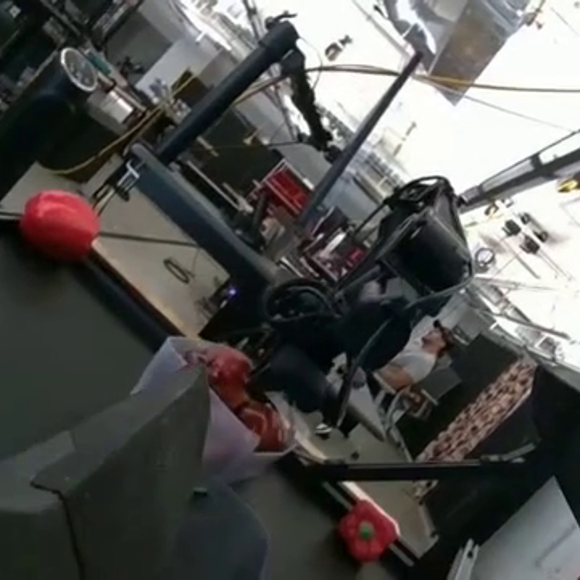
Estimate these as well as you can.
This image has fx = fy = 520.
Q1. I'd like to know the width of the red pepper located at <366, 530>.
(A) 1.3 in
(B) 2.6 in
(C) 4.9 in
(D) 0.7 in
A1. B

